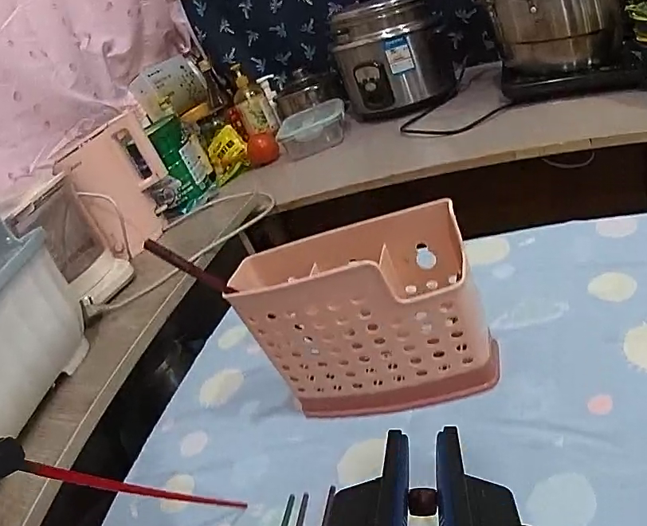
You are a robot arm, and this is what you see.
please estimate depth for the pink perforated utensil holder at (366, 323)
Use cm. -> 36.2
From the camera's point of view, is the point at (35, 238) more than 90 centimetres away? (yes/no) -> No.
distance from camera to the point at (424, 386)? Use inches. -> 15.3
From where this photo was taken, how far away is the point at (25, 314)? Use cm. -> 53.7
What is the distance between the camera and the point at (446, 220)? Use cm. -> 36.5
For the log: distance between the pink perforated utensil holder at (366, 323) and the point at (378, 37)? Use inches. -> 30.6
